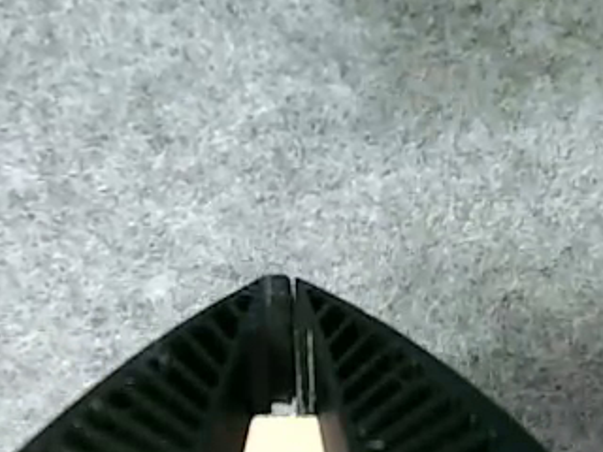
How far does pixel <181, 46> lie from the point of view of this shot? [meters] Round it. 0.15 meters
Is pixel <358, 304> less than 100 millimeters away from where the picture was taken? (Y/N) N
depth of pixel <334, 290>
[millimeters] 168 millimeters
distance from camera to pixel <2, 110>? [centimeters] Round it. 15 centimeters
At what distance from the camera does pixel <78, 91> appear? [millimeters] 151 millimeters
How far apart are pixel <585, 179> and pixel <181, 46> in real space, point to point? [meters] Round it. 0.08 meters
